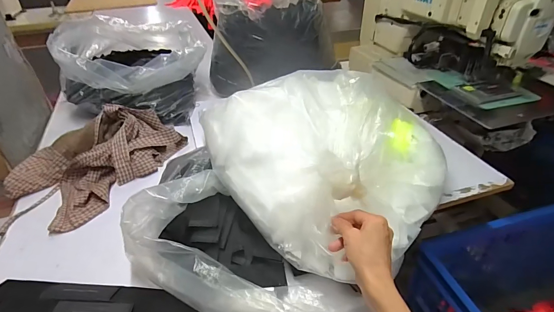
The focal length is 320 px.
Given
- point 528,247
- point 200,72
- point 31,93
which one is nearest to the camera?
point 31,93

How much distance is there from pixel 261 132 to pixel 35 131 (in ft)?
2.330

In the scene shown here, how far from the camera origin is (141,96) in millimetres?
893

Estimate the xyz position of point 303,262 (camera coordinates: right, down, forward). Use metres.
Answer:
(0.039, 0.157, 0.480)

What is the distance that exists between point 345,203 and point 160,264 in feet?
0.948

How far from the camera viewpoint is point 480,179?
693mm

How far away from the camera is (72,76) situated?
0.859 meters

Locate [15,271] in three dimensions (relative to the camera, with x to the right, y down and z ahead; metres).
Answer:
(-0.444, 0.195, 0.549)

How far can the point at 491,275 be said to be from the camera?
1.195 metres

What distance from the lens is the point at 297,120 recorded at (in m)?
0.502

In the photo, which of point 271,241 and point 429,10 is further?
point 429,10

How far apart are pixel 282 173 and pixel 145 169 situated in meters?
0.404

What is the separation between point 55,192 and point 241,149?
1.576 ft

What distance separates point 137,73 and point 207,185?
437 millimetres

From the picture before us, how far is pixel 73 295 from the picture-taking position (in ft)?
1.580

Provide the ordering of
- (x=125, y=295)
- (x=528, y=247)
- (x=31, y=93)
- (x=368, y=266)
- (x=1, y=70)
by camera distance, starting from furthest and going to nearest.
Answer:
1. (x=528, y=247)
2. (x=31, y=93)
3. (x=1, y=70)
4. (x=125, y=295)
5. (x=368, y=266)

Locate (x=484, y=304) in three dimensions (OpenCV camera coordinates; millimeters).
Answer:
(770, 551, 1199)

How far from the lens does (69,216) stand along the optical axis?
0.635 m

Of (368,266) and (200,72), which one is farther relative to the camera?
(200,72)

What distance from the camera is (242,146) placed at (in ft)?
1.659

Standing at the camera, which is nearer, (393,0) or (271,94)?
(271,94)

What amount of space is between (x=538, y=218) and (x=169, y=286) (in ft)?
3.703

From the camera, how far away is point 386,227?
417 mm
